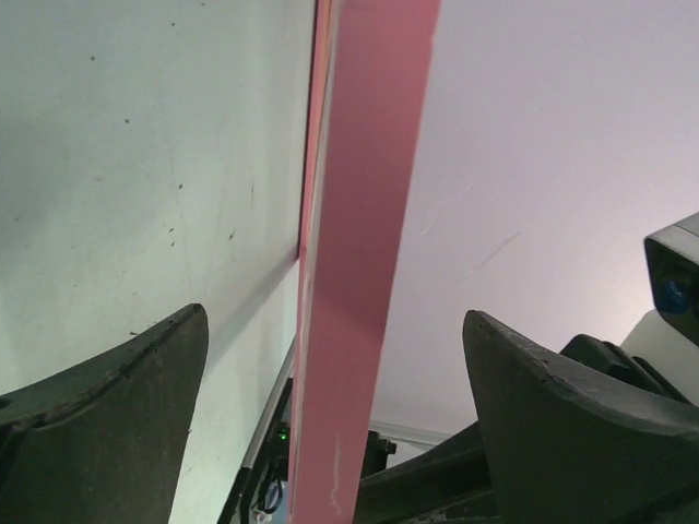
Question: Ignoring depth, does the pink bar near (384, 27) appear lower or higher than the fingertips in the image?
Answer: Higher.

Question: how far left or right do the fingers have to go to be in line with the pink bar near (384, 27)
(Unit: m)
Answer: Right: 0.010 metres.

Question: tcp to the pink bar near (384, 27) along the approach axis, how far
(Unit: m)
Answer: 0.013 metres.

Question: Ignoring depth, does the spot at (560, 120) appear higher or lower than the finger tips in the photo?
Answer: Higher.

